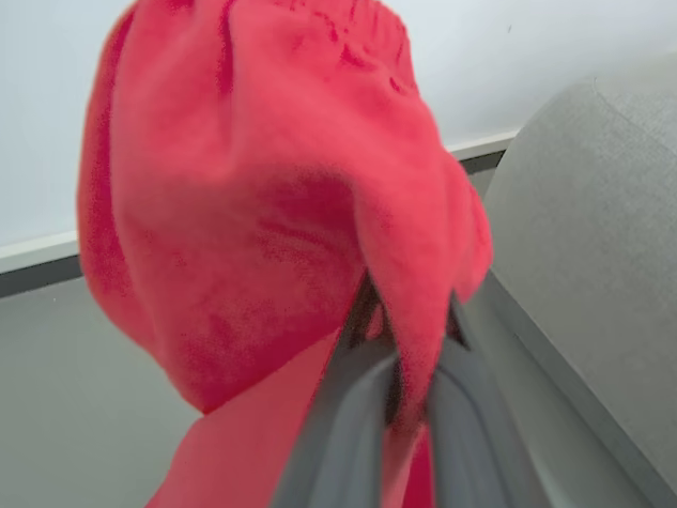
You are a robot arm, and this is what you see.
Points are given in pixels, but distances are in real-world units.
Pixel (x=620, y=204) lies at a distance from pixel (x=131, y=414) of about 50 centimeters.
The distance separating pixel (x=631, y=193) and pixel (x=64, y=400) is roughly 57 centimeters.
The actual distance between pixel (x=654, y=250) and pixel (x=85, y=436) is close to 54 centimeters.
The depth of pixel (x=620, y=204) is 41 centimeters.
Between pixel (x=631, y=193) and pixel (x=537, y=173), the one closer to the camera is pixel (x=631, y=193).
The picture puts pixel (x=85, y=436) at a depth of 53 centimeters.
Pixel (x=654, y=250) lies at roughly 39 centimeters from the camera.
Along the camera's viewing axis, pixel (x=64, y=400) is 55 centimeters out.
